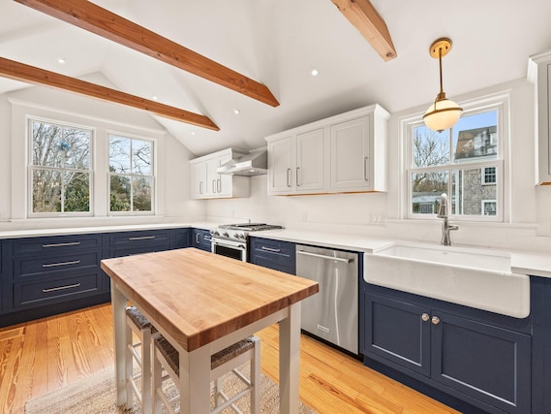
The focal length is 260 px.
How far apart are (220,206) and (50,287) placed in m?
2.59

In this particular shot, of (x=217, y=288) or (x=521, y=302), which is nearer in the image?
(x=217, y=288)

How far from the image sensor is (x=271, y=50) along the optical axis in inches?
98.2

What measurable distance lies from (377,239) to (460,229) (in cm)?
67

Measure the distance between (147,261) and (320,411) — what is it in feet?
4.71

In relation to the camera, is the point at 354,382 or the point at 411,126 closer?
the point at 354,382

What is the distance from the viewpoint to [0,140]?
10.2 ft

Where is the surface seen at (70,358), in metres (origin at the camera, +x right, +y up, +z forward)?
(-1.73, -1.28, 2.15)

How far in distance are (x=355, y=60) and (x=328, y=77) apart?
301 mm

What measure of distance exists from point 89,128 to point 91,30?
2.50 m

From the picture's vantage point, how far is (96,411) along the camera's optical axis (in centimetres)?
159

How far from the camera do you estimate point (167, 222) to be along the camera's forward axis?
15.1 ft

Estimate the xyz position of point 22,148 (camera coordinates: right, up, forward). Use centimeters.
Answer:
(-326, 75, 327)

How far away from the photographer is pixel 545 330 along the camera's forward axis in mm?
1340

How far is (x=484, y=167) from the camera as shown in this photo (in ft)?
6.93

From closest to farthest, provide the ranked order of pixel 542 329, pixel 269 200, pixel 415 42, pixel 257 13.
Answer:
pixel 542 329, pixel 415 42, pixel 257 13, pixel 269 200

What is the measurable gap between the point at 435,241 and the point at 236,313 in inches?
81.8

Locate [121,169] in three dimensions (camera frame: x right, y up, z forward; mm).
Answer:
(-2524, 619, 4176)

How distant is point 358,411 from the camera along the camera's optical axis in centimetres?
162

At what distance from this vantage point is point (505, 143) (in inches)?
78.7

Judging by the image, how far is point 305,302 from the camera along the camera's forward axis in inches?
96.0

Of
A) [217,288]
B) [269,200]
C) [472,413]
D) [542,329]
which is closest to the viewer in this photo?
[217,288]

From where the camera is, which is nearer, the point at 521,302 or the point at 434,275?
the point at 521,302
